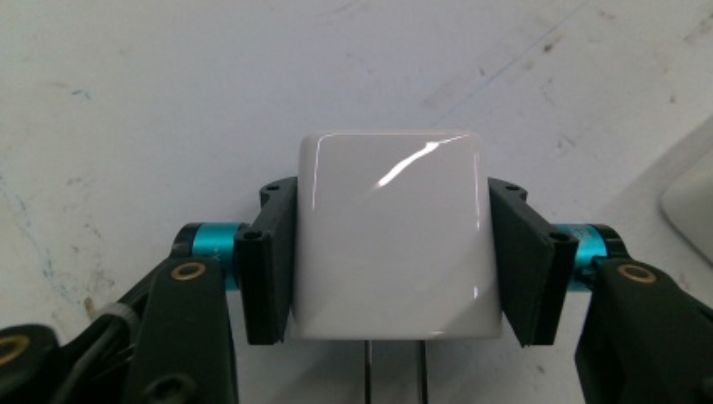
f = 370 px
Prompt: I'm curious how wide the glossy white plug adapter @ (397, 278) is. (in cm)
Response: 4.0 cm.

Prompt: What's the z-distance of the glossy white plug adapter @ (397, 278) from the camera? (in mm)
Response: 72 mm.

